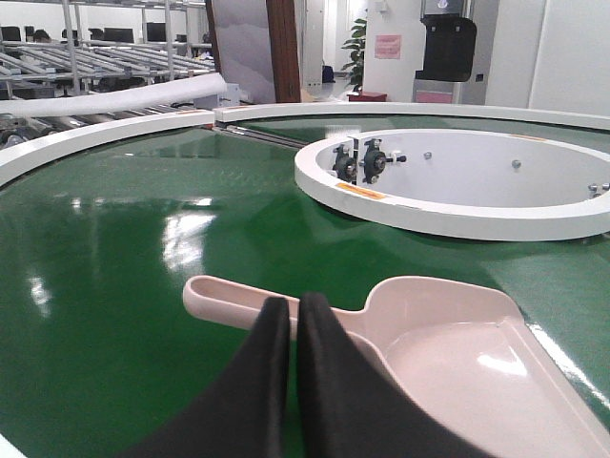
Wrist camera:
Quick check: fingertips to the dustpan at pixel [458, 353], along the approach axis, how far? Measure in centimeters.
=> The forward distance from the fingertips along the gripper's axis to the dustpan at pixel [458, 353] is 21 cm.
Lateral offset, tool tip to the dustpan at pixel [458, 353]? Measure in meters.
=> Lining my fingers up with the dustpan at pixel [458, 353] takes a sideways move of 0.14 m to the right.
